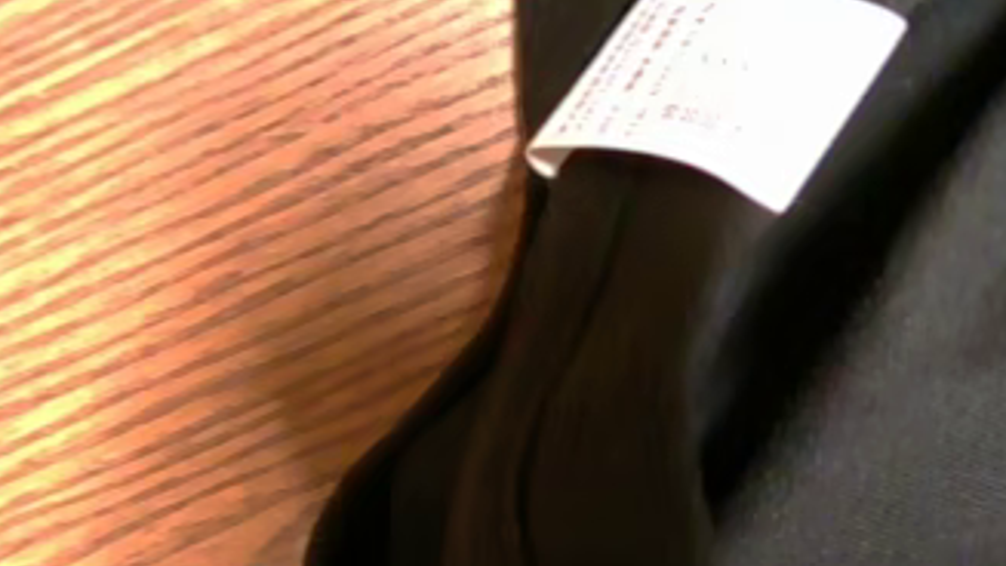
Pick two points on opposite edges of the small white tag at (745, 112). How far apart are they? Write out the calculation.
True size ≈ 4.0 cm
Endpoints: (620, 27), (816, 160)
Size in the image = √((816 - 620)² + (160 - 27)²) = 237 px
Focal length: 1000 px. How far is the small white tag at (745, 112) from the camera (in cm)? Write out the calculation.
Depth = focal length × true size / size in the image = 1000 × 4.0 / 237 = 16.9 cm
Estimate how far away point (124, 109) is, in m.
0.161
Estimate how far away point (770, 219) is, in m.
0.173
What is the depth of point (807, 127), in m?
0.168
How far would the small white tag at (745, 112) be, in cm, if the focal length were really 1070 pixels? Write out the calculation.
Depth = focal length × true size / size in the image = 1070 × 4.0 / 237 = 18.1 cm
